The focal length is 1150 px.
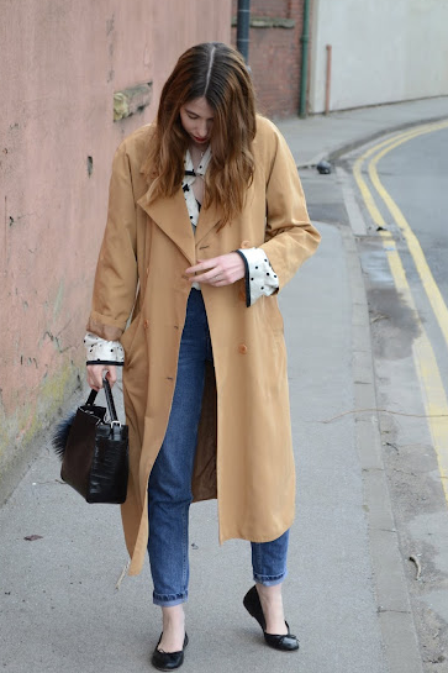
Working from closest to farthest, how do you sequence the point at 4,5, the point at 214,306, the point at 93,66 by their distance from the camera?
1. the point at 214,306
2. the point at 4,5
3. the point at 93,66

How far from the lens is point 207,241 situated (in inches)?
131

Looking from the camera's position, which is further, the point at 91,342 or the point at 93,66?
the point at 93,66

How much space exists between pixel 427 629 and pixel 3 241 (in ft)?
7.24

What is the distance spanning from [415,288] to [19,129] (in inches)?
225

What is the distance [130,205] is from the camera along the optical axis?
335cm

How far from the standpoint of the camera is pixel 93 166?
6.29 meters

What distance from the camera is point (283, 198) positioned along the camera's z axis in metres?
3.35

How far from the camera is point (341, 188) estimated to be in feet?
50.5

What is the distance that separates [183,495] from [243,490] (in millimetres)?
185

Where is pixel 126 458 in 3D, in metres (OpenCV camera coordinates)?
(-0.29, 0.36, 3.41)

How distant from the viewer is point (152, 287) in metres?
3.35

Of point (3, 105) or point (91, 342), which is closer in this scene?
point (91, 342)

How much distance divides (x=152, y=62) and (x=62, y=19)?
3228 millimetres

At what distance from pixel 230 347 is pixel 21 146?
1843 mm

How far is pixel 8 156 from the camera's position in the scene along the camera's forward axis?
4.57 metres

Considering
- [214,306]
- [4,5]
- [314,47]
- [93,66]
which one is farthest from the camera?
[314,47]

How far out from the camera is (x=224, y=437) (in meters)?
3.41

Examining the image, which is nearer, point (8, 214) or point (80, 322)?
point (8, 214)

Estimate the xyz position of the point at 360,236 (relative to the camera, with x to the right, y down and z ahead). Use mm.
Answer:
(1442, -1052, 12091)

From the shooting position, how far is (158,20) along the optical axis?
8798mm

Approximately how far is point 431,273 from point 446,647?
6661mm

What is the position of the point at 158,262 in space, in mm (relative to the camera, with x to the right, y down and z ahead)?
(-191, -216, 3344)
